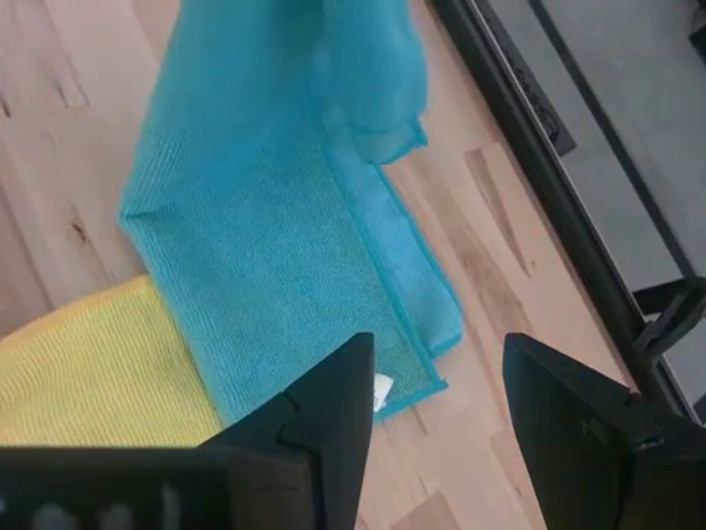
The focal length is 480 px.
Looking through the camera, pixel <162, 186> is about 25cm away.
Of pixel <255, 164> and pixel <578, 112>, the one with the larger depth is pixel <578, 112>.
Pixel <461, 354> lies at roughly 31cm from the camera.
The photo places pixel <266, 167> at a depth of 30cm.
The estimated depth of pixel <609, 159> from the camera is 166cm.
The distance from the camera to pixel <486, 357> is 31cm.
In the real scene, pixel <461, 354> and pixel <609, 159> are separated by 166cm, point to point.
